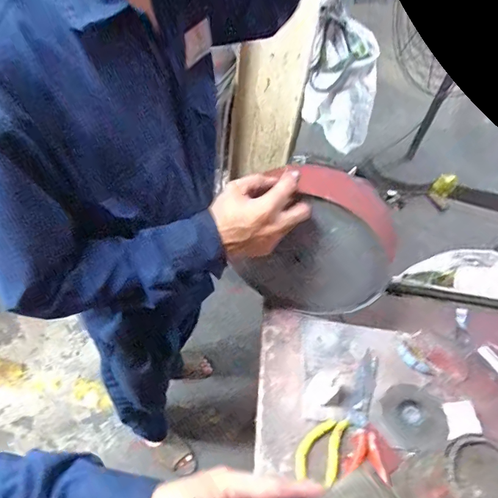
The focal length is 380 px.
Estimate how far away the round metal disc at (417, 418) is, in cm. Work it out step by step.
Edge pixels: (378, 418), (446, 418)
Real size: about 9.7 cm
Size in pixels = 446 - 378 = 68 px
Distance = focal length * real size / size in pixels = 380 * 9.7 / 68 = 54.2 cm
